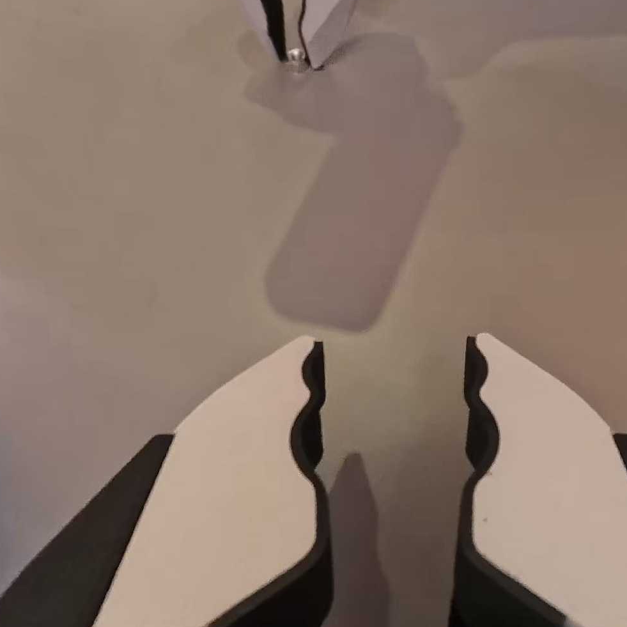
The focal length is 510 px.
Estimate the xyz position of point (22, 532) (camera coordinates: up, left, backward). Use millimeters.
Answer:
(-76, 95, -184)

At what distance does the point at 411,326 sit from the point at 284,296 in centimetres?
5.2

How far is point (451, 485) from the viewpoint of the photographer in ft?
0.531

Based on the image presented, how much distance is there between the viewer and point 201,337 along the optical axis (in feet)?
0.681

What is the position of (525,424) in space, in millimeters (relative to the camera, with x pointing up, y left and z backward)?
(-21, -39, -87)

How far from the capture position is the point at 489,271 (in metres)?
0.197

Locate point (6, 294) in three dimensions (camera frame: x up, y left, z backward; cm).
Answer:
(0.4, 11.8, -23.3)

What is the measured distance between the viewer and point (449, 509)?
0.158 m

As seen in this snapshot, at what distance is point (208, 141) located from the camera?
255mm

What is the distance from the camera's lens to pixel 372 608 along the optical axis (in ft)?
0.489

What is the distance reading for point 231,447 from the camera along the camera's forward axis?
91mm

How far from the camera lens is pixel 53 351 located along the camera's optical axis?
0.216m

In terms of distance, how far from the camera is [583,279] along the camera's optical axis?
18.8 cm
